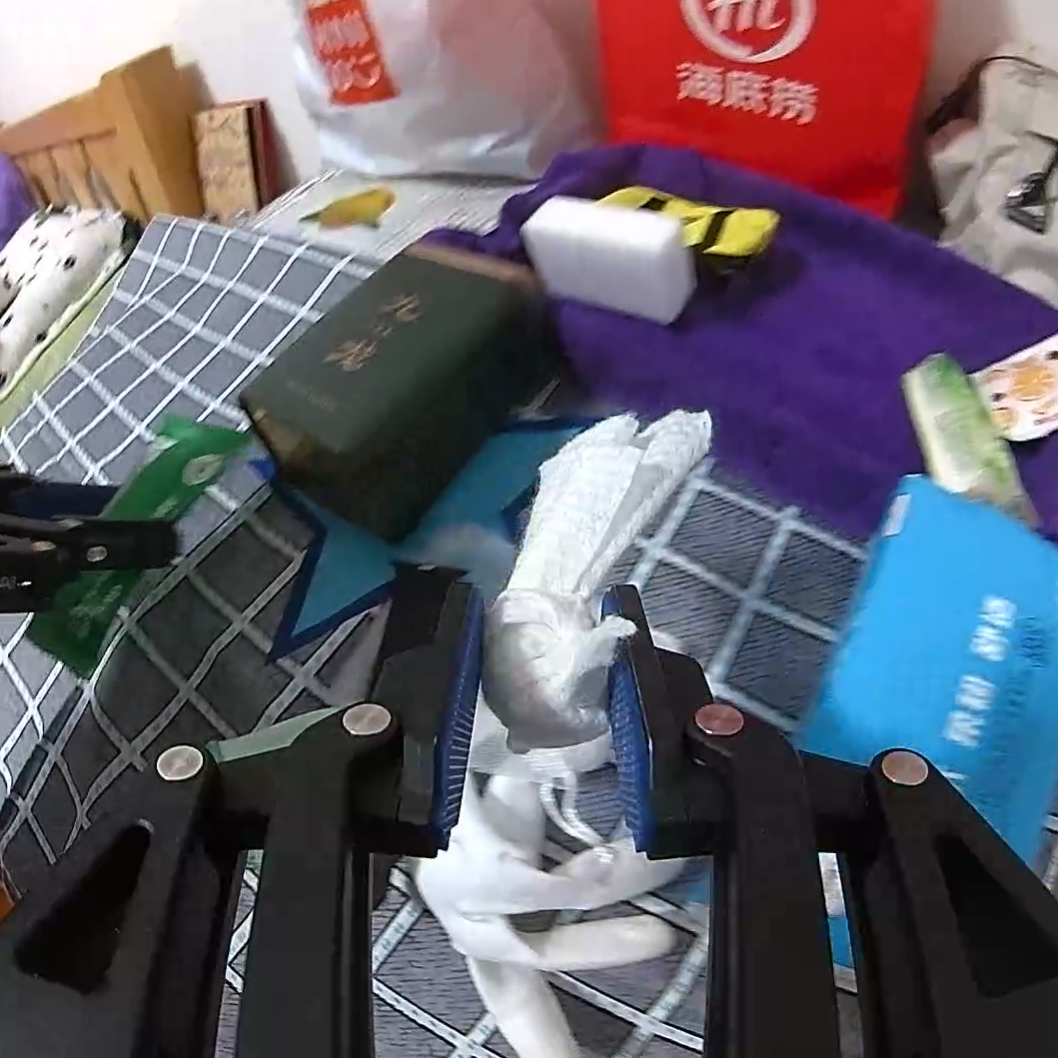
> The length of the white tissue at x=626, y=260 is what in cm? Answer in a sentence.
A ruler laid along the white tissue at x=626, y=260 would read about 9.4 cm.
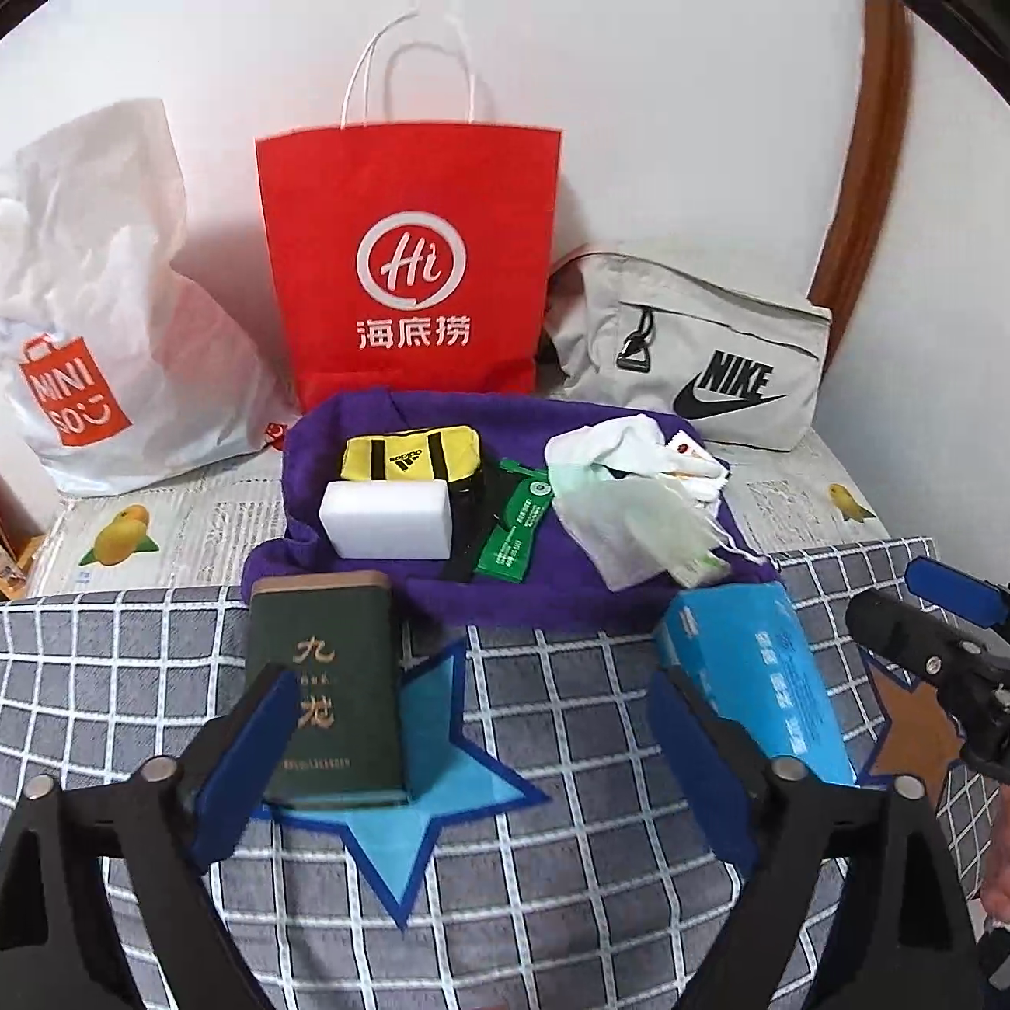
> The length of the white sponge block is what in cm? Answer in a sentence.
A ruler laid along the white sponge block would read about 8.4 cm.
